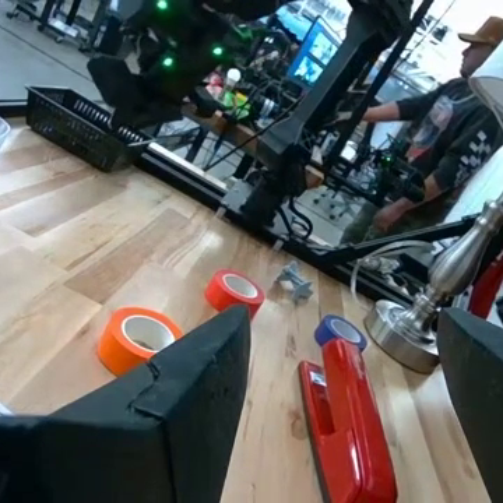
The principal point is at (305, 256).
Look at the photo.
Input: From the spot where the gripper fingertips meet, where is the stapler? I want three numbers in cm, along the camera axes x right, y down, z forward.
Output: [2.6, 13.6, 22.9]
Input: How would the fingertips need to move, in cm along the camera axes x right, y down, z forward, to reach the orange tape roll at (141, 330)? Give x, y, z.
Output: [-14.2, 4.1, 25.5]
